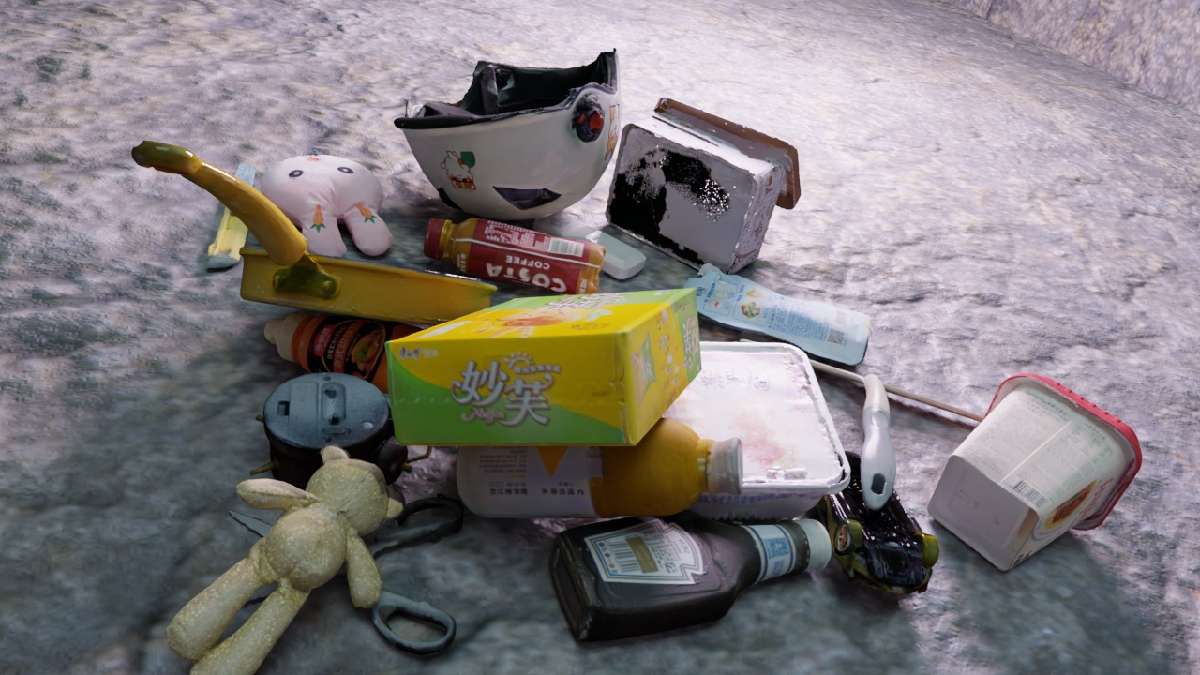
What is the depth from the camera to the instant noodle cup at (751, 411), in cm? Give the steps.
Edge pixels: (665, 416), (832, 417)
Physical span across the view ≈ 13.1 cm
Span in pixels = sqrt((832 - 665)^2 + (417 - 416)^2) = 167 px
Focal length ≈ 860 px
Distance = focal length * physical span / span in pixels = 860 * 13.1 / 167 = 67.5 cm
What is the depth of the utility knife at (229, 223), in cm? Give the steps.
Edge pixels: (253, 168), (217, 270)
Physical span across the view ≈ 10.9 cm
Span in pixels = sqrt((253 - 217)^2 + (270 - 168)^2) = 108 px
Distance = focal length * physical span / span in pixels = 860 * 10.9 / 108 = 86.8 cm
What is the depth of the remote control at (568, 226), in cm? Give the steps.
Edge pixels: (545, 218), (639, 272)
Physical span across the view ≈ 11.8 cm
Span in pixels = sqrt((639 - 545)^2 + (272 - 218)^2) = 108 px
Distance = focal length * physical span / span in pixels = 860 * 11.8 / 108 = 94.0 cm
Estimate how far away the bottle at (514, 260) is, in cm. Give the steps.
Edge pixels: (424, 237), (600, 272)
Physical span across the view ≈ 17.7 cm
Span in pixels = sqrt((600 - 424)^2 + (272 - 237)^2) = 179 px
Distance = focal length * physical span / span in pixels = 860 * 17.7 / 179 = 85.0 cm
